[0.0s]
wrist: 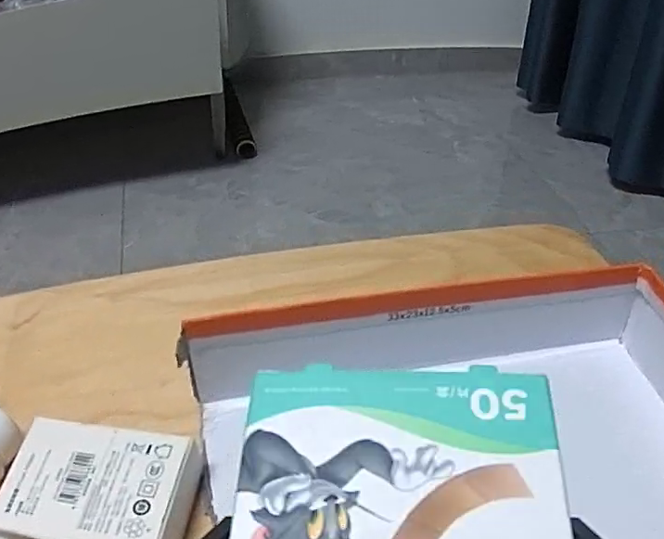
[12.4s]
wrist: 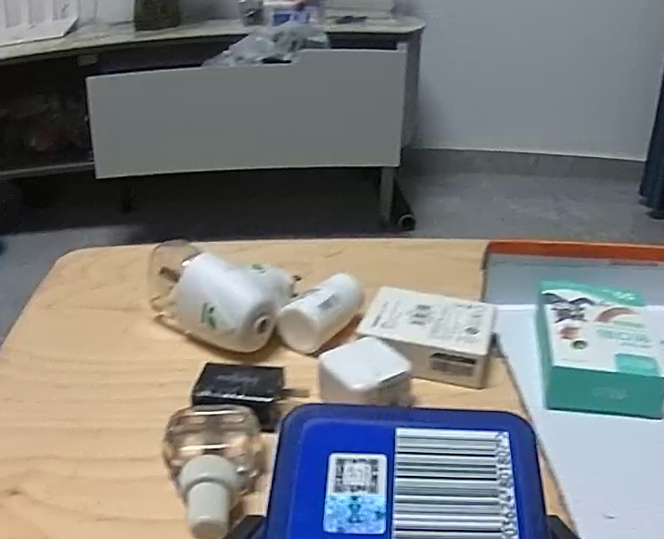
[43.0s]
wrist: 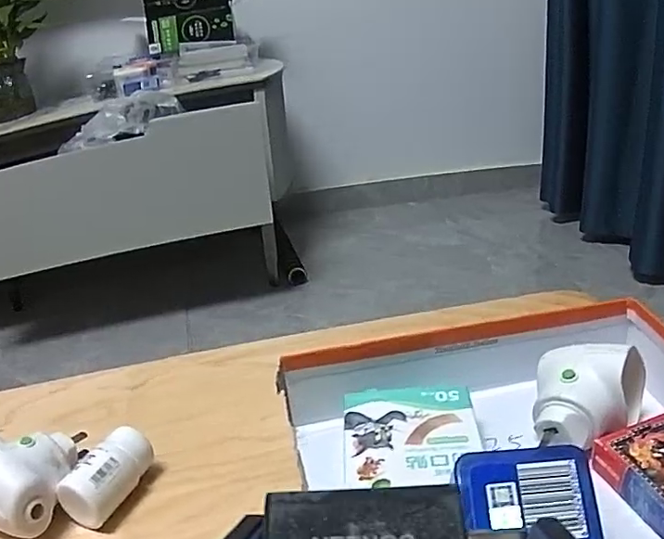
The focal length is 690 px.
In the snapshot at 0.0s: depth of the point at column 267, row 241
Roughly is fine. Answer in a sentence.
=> The distance between the lens and the point at column 267, row 241 is 110 centimeters.
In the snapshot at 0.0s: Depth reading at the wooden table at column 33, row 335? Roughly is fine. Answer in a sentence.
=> Seen from the camera, the wooden table at column 33, row 335 lies at a depth of 36 centimeters.
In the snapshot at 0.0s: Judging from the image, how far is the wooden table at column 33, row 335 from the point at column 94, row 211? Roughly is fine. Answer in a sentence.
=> The Euclidean distance from the wooden table at column 33, row 335 to the point at column 94, row 211 measures 88 centimeters.
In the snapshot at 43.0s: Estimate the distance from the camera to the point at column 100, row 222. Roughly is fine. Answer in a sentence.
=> The distance between the lens and the point at column 100, row 222 is 121 centimeters.
